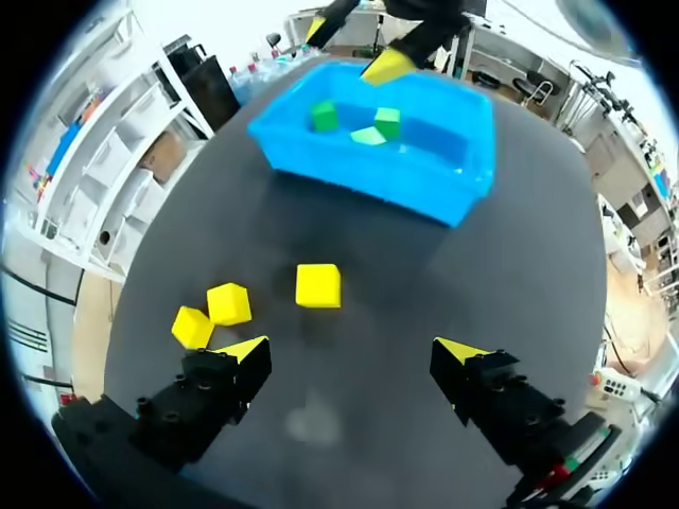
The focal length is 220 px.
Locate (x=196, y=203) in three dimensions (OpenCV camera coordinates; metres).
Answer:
(-0.210, -0.078, 0.248)

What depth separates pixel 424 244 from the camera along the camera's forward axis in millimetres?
205

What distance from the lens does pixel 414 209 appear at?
208 millimetres

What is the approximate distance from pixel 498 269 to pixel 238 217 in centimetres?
28.8

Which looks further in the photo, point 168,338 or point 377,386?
point 168,338

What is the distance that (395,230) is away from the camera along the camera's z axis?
0.694 feet

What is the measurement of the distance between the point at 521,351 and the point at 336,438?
0.639 ft

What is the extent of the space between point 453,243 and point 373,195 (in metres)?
0.092

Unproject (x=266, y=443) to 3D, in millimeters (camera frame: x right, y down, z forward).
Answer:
(-79, 176, 148)

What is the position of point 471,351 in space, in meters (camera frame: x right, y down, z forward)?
(0.053, 0.040, 0.081)

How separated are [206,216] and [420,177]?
249 millimetres

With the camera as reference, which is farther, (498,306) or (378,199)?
(378,199)

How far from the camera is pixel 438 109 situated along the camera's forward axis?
22.5cm

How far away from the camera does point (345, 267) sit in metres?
0.203

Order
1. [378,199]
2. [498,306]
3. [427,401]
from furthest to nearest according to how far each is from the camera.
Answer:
[378,199] → [498,306] → [427,401]

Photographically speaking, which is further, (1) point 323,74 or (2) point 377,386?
(1) point 323,74

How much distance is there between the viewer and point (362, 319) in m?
0.186

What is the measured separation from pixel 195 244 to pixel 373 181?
21.8 centimetres

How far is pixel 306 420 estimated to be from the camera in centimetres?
15.7

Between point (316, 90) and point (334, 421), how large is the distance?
0.374 m

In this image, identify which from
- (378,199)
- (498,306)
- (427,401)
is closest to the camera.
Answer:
(427,401)

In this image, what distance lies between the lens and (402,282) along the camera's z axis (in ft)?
0.638

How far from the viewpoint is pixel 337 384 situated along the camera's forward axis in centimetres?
16.8
